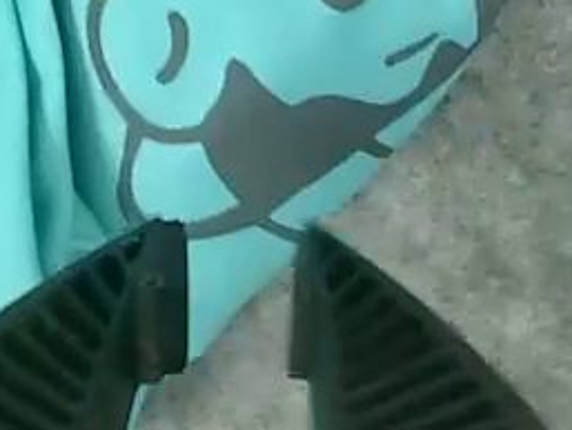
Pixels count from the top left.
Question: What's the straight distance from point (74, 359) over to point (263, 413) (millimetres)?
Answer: 123 mm.

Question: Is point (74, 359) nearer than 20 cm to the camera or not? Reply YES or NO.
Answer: YES.

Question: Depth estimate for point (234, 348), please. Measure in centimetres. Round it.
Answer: 22 cm.

